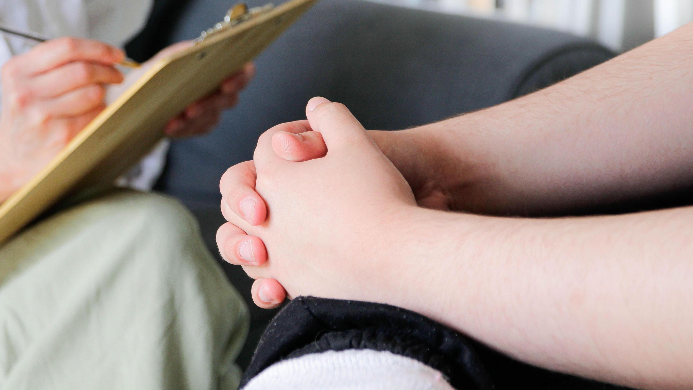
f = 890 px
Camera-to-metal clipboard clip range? 60.7 cm.
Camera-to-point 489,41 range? 77.1 cm.
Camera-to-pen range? 61.4 cm.
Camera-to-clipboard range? 58.6 cm.
